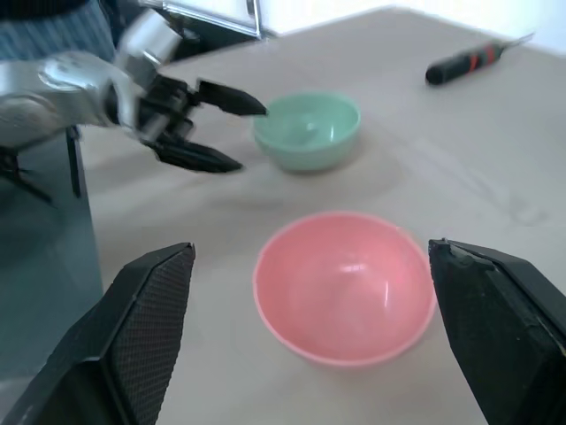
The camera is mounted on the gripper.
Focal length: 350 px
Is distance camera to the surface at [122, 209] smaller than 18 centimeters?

No.

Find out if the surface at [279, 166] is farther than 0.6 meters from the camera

No.

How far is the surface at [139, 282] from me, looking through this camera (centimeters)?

7.1 centimeters from the camera.

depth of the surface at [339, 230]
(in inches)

Somewhere near 12.1 inches.

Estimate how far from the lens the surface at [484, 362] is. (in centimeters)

7.3 centimeters, roughly.

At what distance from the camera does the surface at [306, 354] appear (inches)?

8.9 inches, roughly.

